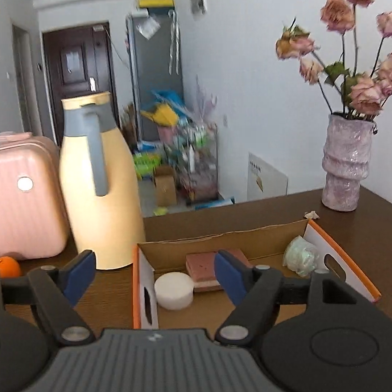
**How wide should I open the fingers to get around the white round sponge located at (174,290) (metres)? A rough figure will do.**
Looks like 0.06 m.

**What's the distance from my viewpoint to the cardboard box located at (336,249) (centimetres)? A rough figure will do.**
Somewhere near 36 cm.

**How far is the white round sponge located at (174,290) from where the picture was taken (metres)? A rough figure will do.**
The depth is 0.38 m.

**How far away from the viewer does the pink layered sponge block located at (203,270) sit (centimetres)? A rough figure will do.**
Somewhere near 42 cm.

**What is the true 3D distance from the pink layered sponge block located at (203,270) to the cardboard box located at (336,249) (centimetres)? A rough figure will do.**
Best guess: 23 cm.

